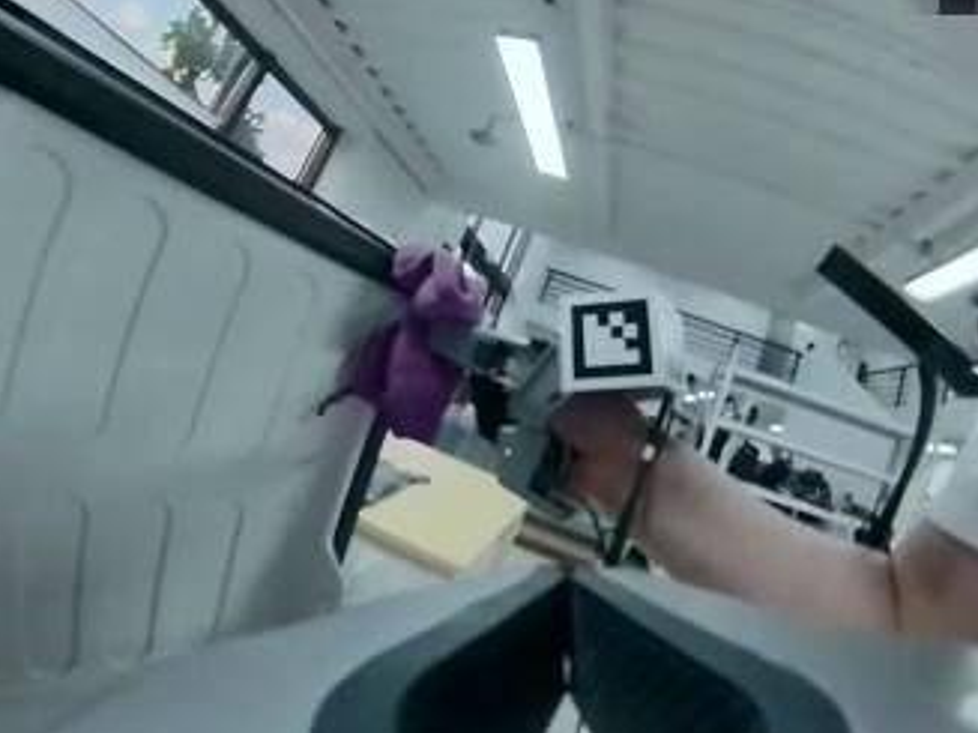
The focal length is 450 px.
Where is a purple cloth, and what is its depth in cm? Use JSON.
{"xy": [393, 375], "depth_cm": 34.8}
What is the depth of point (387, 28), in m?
2.254
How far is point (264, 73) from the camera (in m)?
2.362
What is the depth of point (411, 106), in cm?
307.2
